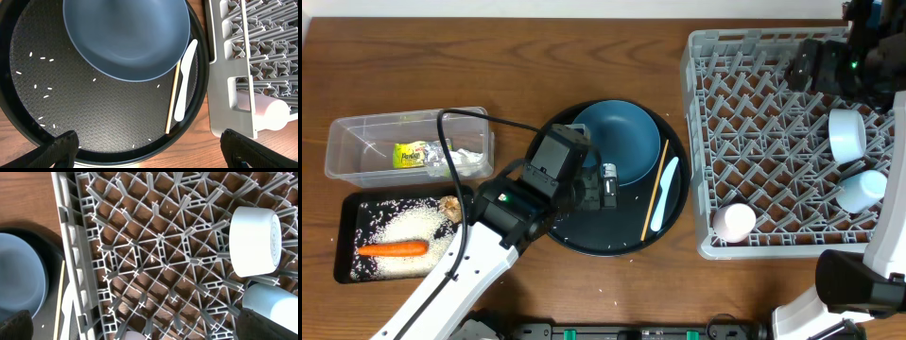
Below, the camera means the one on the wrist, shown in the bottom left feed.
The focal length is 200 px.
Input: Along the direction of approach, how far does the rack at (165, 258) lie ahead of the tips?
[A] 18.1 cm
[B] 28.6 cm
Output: [B] 28.6 cm
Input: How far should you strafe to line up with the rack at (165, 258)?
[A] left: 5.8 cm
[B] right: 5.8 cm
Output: [B] right: 5.8 cm
